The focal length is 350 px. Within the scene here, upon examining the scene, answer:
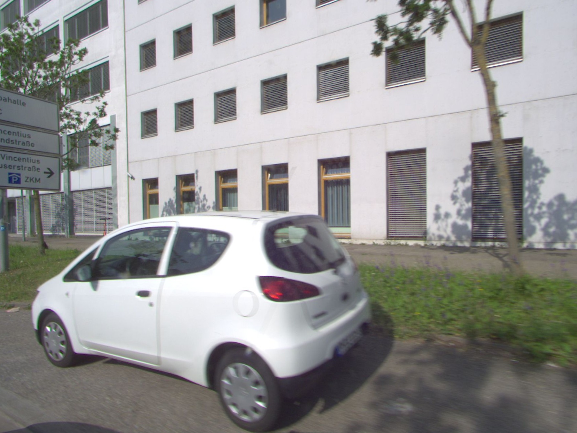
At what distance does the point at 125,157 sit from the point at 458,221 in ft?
57.8

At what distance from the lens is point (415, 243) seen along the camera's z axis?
38.2 ft

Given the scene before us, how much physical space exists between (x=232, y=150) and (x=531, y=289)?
13462mm

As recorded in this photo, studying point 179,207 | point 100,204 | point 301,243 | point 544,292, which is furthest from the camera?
point 100,204

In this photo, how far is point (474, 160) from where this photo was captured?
35.6 feet

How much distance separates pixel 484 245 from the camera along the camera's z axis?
34.5 ft

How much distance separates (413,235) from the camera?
39.0 feet

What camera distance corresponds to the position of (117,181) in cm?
2079

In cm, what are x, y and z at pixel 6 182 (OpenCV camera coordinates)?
(-746, -87, 967)

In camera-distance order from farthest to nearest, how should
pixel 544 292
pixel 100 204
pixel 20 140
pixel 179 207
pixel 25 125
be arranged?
pixel 100 204 → pixel 179 207 → pixel 25 125 → pixel 20 140 → pixel 544 292

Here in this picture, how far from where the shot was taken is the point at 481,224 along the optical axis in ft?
35.3

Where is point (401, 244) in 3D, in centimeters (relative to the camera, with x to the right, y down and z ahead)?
(385, 91, 1190)

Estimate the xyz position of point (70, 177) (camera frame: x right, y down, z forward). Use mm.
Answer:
(-14177, -2448, 23711)

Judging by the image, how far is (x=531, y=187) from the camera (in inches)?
390

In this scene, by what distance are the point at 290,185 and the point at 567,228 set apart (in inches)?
361

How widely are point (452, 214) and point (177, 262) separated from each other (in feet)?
33.4

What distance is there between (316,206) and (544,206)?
7310 mm

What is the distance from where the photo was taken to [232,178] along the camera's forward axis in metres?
17.0

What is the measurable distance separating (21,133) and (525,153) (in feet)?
46.2

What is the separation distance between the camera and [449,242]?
1107cm

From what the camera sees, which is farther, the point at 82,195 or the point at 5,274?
the point at 82,195

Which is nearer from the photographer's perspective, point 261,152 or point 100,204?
point 261,152

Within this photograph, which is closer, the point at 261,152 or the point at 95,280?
the point at 95,280
